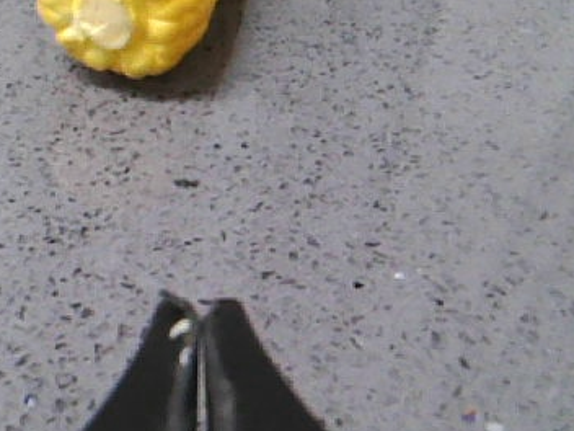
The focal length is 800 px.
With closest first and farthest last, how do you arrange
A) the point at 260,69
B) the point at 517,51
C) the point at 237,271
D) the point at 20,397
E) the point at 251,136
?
the point at 20,397, the point at 237,271, the point at 251,136, the point at 260,69, the point at 517,51

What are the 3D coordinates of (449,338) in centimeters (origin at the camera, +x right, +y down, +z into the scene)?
(3.4, 2.6, 17.9)

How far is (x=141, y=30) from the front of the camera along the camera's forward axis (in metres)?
0.207

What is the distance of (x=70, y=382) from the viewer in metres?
0.156

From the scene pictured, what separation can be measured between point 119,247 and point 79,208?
16 mm

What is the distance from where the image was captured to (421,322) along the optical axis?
0.592 ft

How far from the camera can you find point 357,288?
0.185 m

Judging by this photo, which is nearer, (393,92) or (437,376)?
(437,376)

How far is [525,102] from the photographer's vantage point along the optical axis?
0.251m

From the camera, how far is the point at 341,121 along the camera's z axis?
0.755 feet

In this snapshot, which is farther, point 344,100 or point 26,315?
point 344,100

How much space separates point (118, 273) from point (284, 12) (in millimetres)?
133

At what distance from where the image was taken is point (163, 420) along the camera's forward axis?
0.085 meters

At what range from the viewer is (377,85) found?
247mm

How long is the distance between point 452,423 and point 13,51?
0.162 metres

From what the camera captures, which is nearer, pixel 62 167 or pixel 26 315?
pixel 26 315

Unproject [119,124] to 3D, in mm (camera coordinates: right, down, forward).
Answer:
(-46, -25, 215)

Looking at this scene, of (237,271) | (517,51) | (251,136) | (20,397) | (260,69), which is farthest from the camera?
(517,51)

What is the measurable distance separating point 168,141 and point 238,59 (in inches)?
1.90

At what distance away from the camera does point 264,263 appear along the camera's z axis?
7.31 inches

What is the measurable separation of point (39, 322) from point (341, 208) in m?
0.079

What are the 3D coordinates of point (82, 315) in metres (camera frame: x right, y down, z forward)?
(-0.043, 0.021, 0.167)

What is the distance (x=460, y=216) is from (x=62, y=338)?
0.338 feet
